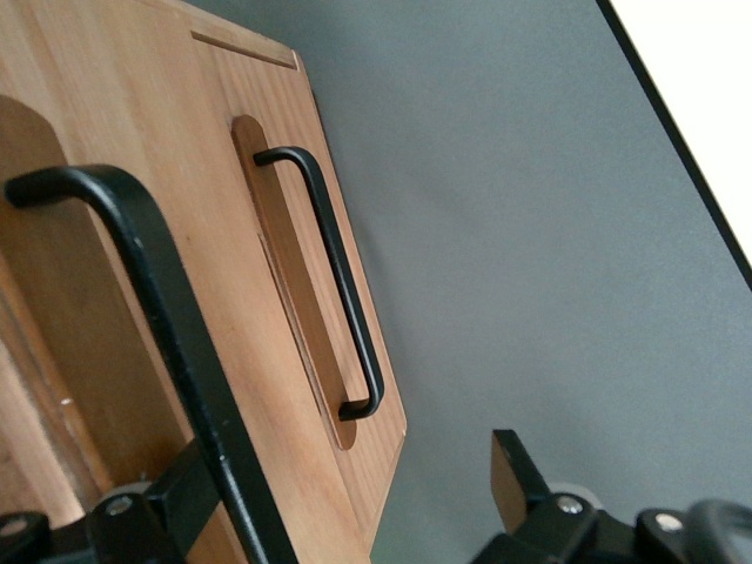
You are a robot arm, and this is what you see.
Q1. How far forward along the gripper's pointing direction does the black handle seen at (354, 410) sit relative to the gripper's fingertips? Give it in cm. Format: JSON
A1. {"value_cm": 12.1}

